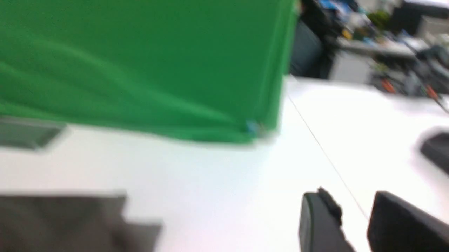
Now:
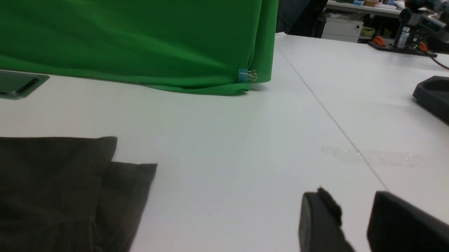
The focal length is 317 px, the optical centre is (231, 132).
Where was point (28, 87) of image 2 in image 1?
[50, 139]
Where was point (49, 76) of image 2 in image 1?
[67, 126]
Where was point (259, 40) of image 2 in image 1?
[265, 94]
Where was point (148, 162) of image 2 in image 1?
[155, 221]
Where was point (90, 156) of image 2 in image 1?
[102, 215]
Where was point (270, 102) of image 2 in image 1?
[276, 153]
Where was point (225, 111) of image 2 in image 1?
[232, 164]
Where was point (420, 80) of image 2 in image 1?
[426, 128]
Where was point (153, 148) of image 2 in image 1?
[161, 205]
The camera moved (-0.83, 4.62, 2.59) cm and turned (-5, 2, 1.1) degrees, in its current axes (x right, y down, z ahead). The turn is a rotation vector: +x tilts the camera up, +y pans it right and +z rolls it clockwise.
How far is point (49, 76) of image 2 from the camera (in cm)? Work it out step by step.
Match in image 1: (67, 126)
Lens distortion: small
Without the rotation = (67, 126) rotated by (5, -2, -1.1) degrees = (51, 101)
Shift in y = 101 - 76 = 25 px
Pixels from centre = 101 - 132 = -31 px
Depth = (focal length · move down - pixels from centre · move ahead) / shift = (317 · 4.62 - (-31) · 2.59) / 25 = (1464.54 - (-80.29)) / 25 = 1544.83 / 25 = 61.8 cm
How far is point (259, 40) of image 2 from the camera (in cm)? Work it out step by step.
Match in image 1: (265, 94)
Lens distortion: small
Without the rotation = (265, 94) rotated by (5, -2, -1.1) degrees = (253, 65)
Shift in y = 65 - 40 = 25 px
Pixels from centre = 65 - 132 = -67 px
Depth = (focal length · move down - pixels from centre · move ahead) / shift = (317 · 4.62 - (-67) · 2.59) / 25 = (1464.54 - (-173.53)) / 25 = 1638.07 / 25 = 65.5 cm
